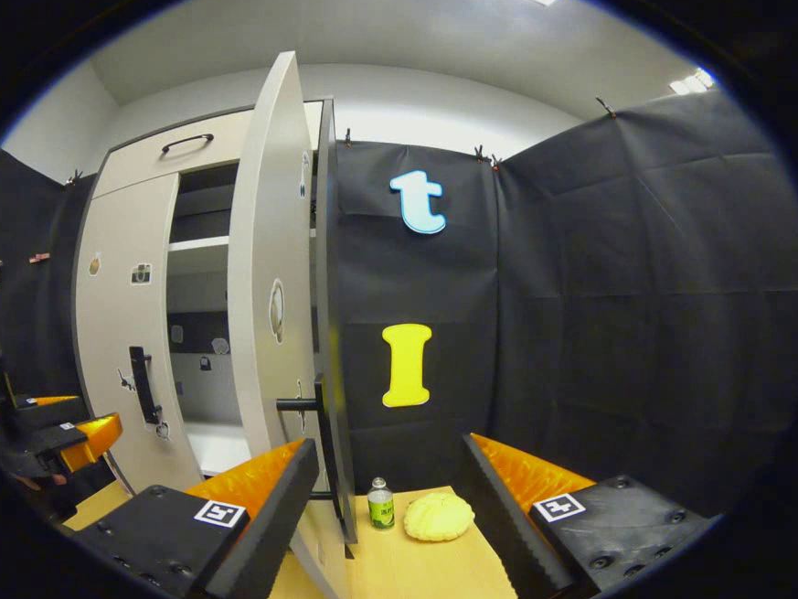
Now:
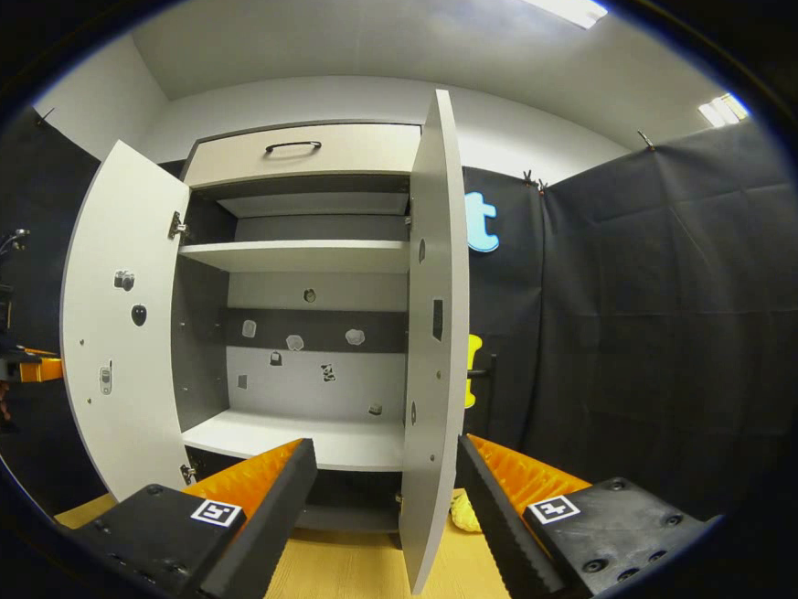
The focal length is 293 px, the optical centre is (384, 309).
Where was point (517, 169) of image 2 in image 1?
[468, 145]
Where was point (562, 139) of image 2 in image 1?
[520, 115]
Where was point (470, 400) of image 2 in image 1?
[422, 395]
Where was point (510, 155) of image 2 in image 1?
[462, 132]
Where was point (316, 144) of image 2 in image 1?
[208, 136]
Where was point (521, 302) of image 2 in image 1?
[474, 286]
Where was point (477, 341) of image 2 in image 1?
[425, 331]
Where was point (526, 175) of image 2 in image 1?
[478, 150]
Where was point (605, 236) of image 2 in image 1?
[565, 210]
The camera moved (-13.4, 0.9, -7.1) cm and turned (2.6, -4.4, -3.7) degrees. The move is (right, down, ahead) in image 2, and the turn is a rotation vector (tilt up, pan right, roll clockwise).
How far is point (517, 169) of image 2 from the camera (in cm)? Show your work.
Same point in image 1: (468, 145)
Lens distortion: too large to triangulate
Estimated depth ≈ 121.5 cm
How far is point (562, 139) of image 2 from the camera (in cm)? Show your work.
Same point in image 1: (520, 115)
Lens distortion: too large to triangulate
Estimated depth ≈ 134.4 cm
